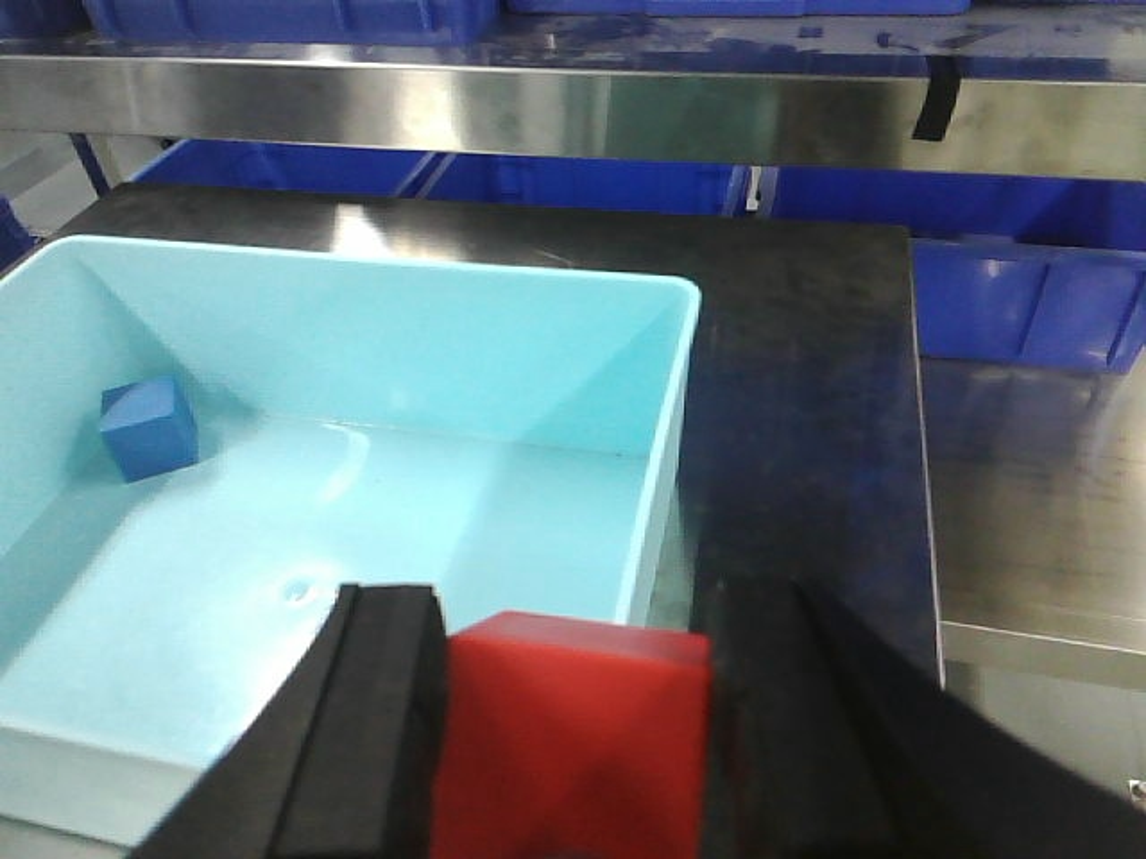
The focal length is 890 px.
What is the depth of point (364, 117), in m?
0.62
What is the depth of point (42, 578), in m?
0.40
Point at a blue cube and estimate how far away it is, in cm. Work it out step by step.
Position in the image: (149, 430)
Opposite edges: (135, 384), (160, 474)
Size in the image = sqrt((160 - 135)^2 + (474 - 384)^2) = 93 px
Real size: about 4.6 cm
Depth = focal length * real size / size in the image = 890 * 4.6 / 93 = 44.0 cm
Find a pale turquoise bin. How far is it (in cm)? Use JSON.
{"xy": [459, 428], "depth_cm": 45.6}
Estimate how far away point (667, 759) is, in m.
0.11
